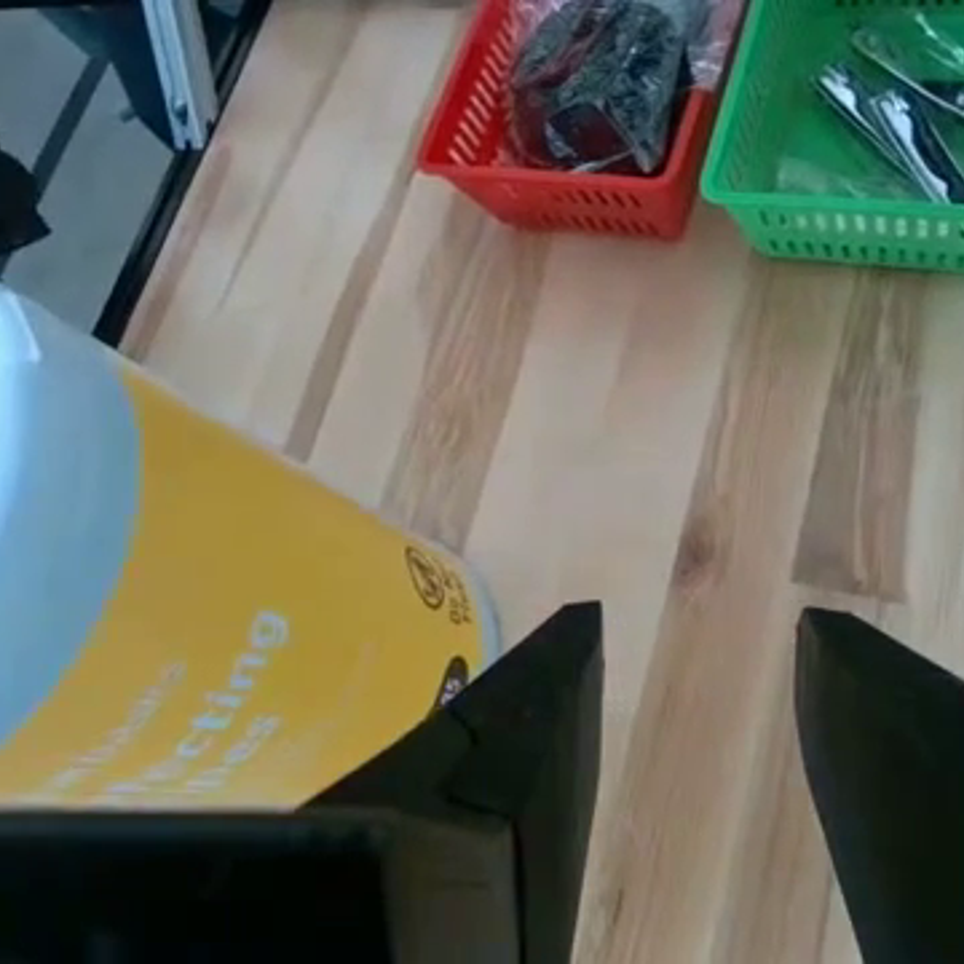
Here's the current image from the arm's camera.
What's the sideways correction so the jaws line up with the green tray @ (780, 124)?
right by 5.8 cm
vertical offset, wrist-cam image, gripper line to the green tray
up by 6.9 cm
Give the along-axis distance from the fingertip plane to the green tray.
around 30.0 cm
